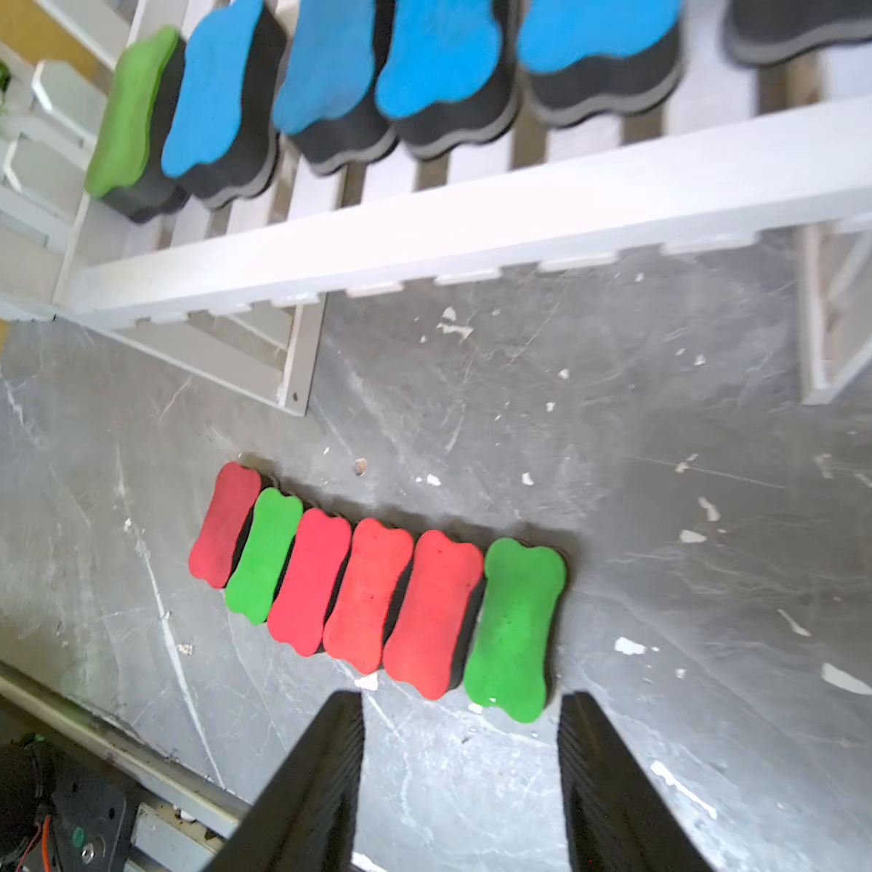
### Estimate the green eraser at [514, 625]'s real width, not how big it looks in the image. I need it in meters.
0.034 meters

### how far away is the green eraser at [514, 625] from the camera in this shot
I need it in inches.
Maybe 8.8 inches.

